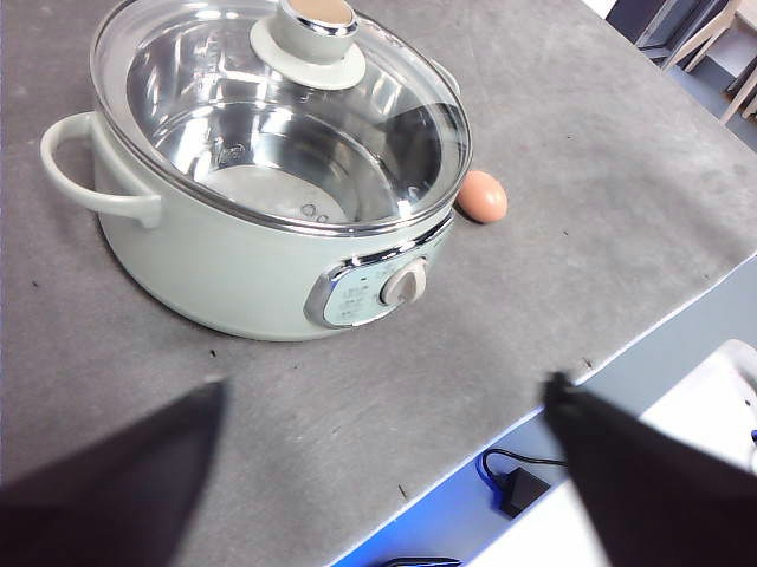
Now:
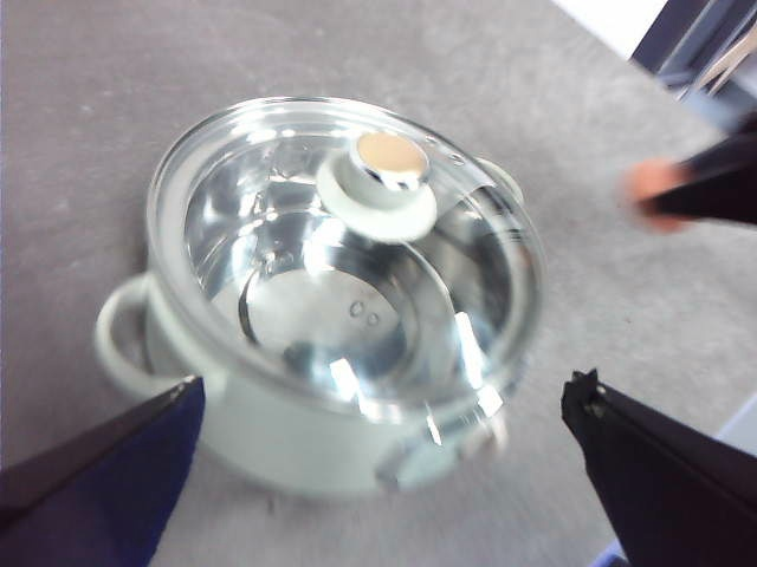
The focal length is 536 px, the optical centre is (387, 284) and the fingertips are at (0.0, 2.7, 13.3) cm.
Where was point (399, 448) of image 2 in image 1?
[323, 277]
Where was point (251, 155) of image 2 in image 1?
[196, 35]
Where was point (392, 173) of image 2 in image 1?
[321, 22]
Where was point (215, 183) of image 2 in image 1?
[161, 58]
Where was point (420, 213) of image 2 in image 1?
[349, 68]
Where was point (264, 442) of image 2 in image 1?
[200, 273]
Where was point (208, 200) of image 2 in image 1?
[156, 74]
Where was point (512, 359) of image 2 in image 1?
[438, 203]
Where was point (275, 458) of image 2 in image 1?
[211, 292]
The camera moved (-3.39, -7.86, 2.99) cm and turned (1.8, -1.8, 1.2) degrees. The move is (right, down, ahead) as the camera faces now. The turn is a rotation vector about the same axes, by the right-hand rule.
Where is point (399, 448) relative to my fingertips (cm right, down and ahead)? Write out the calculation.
Same point in image 1: (323, 277)
Lens distortion: small
Corrected for the turn = (323, 277) rotated by (-1.8, 1.8, -1.2) degrees = (340, 295)
Parallax in y = 295 - 448 = -153 px
Pixels from centre = 295 - 284 = 11 px
Depth = (focal length * move down - pixels from centre * move ahead) / parallax = (536 * (-7.86) - 11 * 2.99) / (-153) = (-4212.96 - 32.89) / (-153) = -4245.85 / (-153) = 27.8 cm
Right of the camera = (x - centre x) * depth / focal length = (399 - 387) * 27.8 / 536 = 0.6 cm
Down from the camera = (y - centre y) * depth / focal length = (448 - 284) * 27.8 / 536 = 8.5 cm
From the fingertips = (right, down, depth) - fingertips = (0.6, 8.5, 27.8) - (0.0, 2.7, 13.3) = (0.6, 5.8, 14.5) cm
Between the fingers? no
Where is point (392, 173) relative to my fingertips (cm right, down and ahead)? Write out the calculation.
Same point in image 1: (321, 22)
Lens distortion: small
Corrected for the turn = (321, 22) rotated by (-1.8, 1.8, -1.2) degrees = (334, 45)
Parallax in y = 45 - 173 = -128 px
Pixels from centre = 45 - 284 = -239 px
Depth = (focal length * move down - pixels from centre * move ahead) / parallax = (536 * (-7.86) - (-239) * 2.99) / (-128) = (-4212.96 - (-714.61)) / (-128) = -3498.35 / (-128) = 27.3 cm
Right of the camera = (x - centre x) * depth / focal length = (392 - 387) * 27.3 / 536 = 0.3 cm
Down from the camera = (y - centre y) * depth / focal length = (173 - 284) * 27.3 / 536 = -5.7 cm
From the fingertips = (right, down, depth) - fingertips = (0.3, -5.7, 27.3) - (0.0, 2.7, 13.3) = (0.3, -8.4, 14.0) cm
Between the fingers? no
